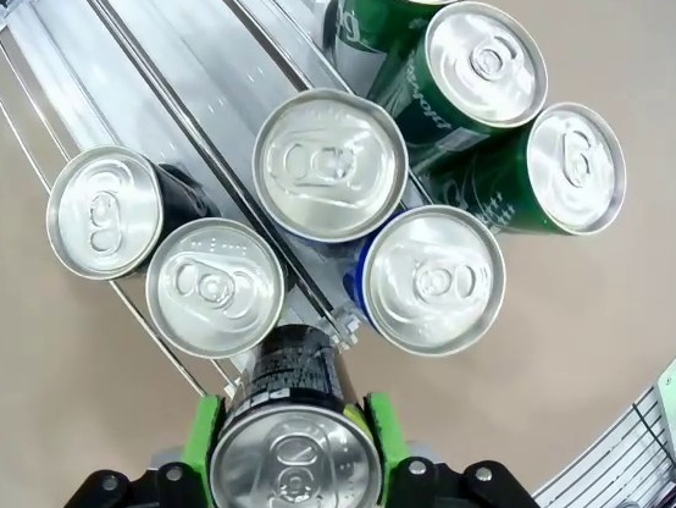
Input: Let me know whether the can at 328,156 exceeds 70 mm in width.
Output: no
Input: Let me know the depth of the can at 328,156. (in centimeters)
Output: I'd say 14.1 cm.
